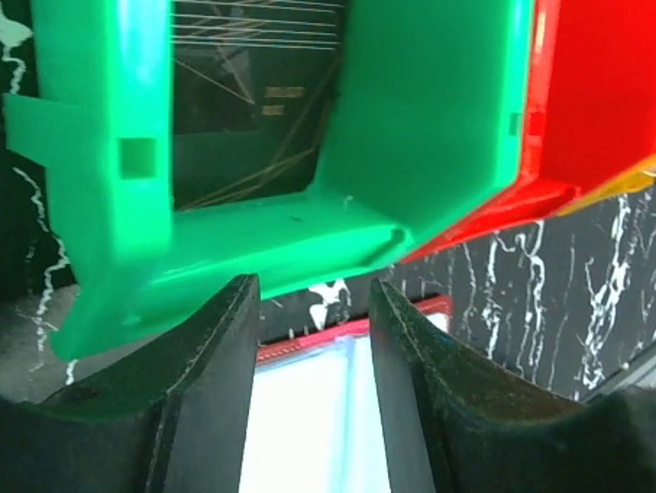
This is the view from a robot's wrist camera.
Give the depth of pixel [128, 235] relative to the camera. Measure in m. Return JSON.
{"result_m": 0.102}
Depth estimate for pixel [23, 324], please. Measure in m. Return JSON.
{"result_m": 0.161}
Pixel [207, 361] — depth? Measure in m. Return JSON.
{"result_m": 0.088}
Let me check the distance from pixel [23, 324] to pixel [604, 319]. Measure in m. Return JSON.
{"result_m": 0.436}
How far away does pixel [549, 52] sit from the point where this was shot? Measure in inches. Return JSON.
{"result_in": 6.5}
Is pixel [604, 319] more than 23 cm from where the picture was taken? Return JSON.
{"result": true}
